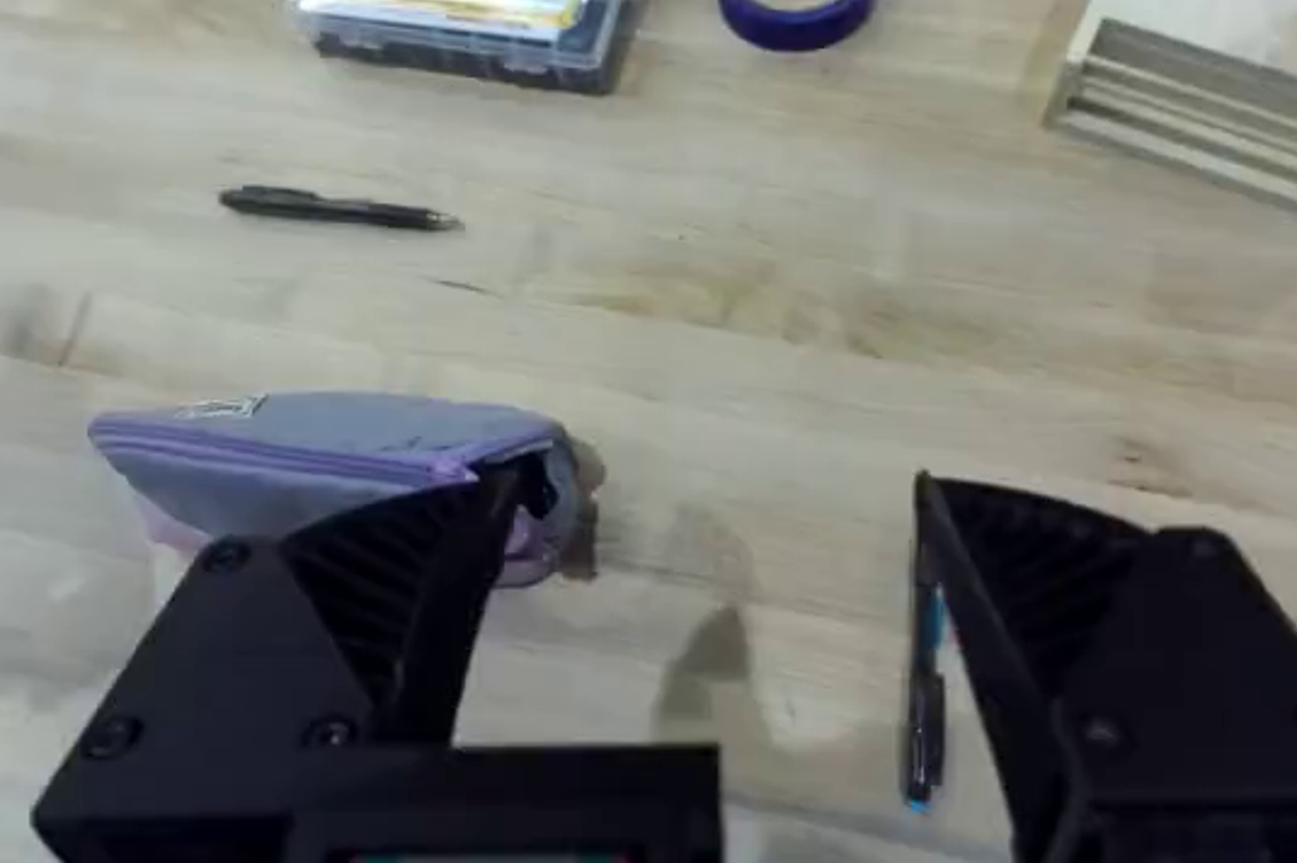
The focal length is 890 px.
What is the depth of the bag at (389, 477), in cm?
39.4
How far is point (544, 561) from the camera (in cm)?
41.3
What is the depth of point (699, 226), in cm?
49.6
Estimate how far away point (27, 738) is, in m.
0.429
